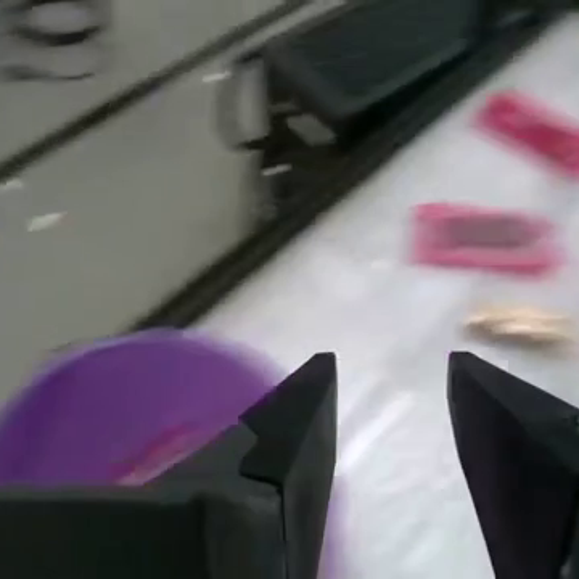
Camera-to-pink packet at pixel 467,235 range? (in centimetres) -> 40.6 cm
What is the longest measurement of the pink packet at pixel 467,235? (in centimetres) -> 11.4 cm
